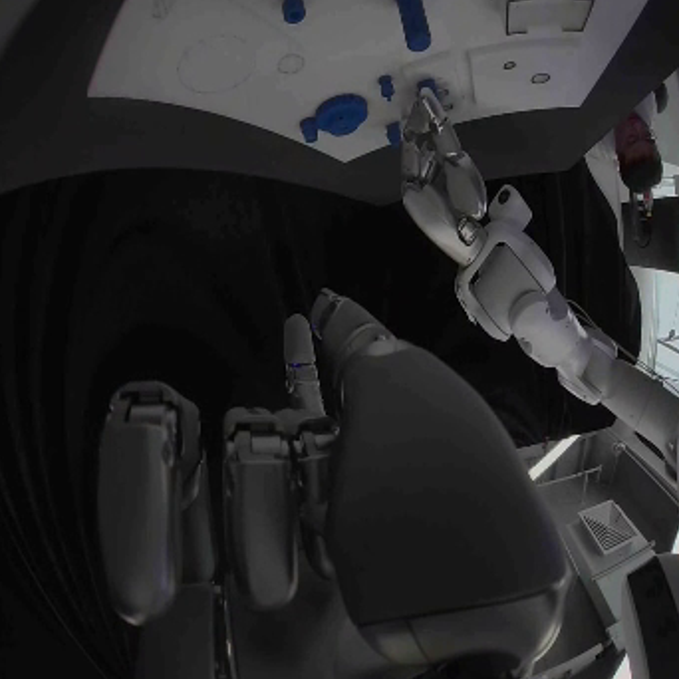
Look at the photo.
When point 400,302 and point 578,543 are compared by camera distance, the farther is point 578,543.
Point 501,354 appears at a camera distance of 1091 mm.
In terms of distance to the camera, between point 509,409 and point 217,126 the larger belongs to point 509,409.
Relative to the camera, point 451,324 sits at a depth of 1094 mm.
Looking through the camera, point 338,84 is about 233 mm away.
